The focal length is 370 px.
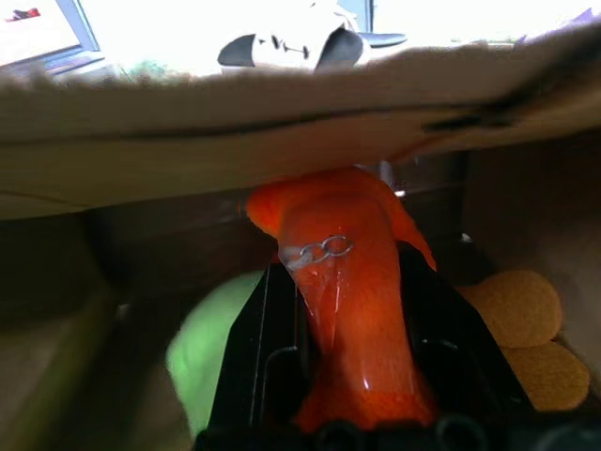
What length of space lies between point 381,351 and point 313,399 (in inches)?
0.59

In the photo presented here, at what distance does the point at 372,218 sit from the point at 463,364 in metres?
0.032

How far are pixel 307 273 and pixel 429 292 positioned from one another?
0.94 inches

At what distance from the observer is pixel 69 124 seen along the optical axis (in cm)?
6.2

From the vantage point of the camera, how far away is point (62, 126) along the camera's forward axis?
6.2 cm

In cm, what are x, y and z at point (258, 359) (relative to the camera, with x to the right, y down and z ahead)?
(-0.6, 2.3, 6.4)

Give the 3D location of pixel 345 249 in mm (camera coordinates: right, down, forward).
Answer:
(10, 5, 73)

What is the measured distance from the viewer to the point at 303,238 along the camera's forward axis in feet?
0.251

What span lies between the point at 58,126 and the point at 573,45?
85 mm

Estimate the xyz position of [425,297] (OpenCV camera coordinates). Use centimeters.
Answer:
(2.5, 1.4, 7.0)

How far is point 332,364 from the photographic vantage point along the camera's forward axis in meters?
0.065

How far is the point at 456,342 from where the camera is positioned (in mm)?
63

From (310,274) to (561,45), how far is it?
2.22 inches

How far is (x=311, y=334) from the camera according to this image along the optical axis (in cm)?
6.9

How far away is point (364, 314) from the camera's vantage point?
0.216ft

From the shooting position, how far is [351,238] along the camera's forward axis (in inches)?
2.94

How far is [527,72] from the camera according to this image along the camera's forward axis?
0.214 ft
